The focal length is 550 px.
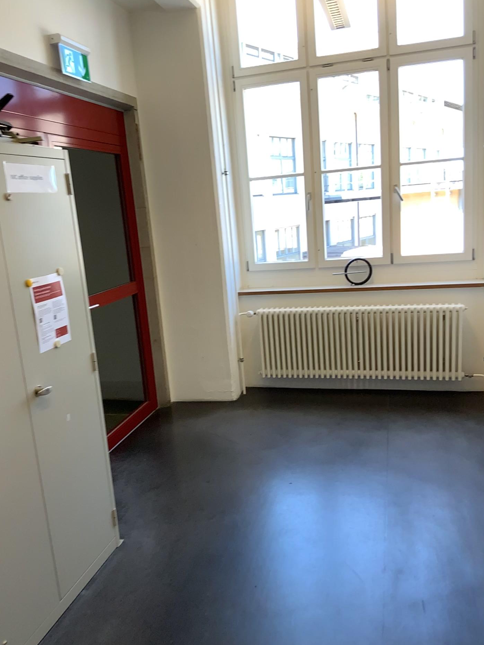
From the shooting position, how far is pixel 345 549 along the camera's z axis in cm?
257

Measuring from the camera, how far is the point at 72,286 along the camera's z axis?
240 centimetres

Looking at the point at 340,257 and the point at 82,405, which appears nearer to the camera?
the point at 82,405

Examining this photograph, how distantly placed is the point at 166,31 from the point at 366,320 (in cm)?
269

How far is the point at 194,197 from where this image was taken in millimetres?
4352

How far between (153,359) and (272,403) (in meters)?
1.06

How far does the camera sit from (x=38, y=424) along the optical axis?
7.11 feet

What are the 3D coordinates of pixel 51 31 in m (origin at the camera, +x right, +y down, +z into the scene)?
(-1.09, -1.66, 3.15)

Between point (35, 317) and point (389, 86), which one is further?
point (389, 86)

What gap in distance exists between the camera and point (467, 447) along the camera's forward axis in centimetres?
346

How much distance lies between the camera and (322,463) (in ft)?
11.2

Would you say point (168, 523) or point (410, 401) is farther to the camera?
point (410, 401)

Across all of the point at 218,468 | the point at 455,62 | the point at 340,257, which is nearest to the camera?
the point at 218,468

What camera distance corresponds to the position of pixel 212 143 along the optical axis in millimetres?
4248

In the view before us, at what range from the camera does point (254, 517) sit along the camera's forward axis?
9.49ft

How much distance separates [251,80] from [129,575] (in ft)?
12.3

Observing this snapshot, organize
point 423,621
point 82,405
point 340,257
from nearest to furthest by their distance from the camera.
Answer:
point 423,621 < point 82,405 < point 340,257

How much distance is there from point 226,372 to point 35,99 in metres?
2.49

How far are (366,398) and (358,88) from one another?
2496mm

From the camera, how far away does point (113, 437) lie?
4.04 metres

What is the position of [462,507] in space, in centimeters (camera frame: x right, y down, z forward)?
(112, 94, 281)

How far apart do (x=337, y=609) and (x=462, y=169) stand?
338cm

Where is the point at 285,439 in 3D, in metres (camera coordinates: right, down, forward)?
(0.30, 0.81, 3.80)
